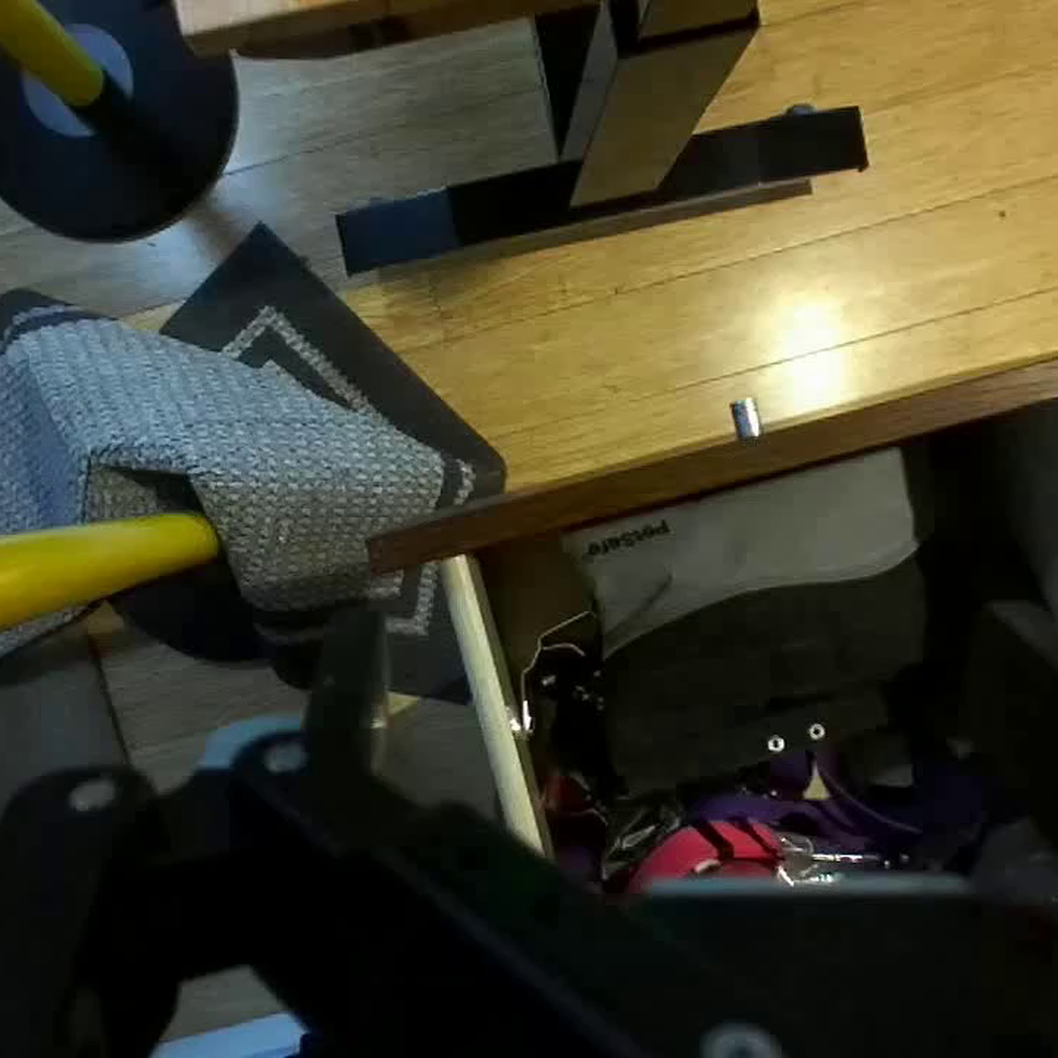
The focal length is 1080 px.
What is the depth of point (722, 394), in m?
1.39
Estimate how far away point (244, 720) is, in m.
1.43
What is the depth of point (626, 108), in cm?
87.7
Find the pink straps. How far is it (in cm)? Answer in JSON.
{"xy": [710, 848], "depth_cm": 56.7}
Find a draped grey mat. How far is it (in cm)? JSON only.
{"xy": [184, 418], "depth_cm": 119.0}
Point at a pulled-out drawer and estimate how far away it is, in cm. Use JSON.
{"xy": [801, 448], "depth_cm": 43.7}
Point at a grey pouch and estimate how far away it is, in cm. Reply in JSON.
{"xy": [758, 542], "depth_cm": 53.2}
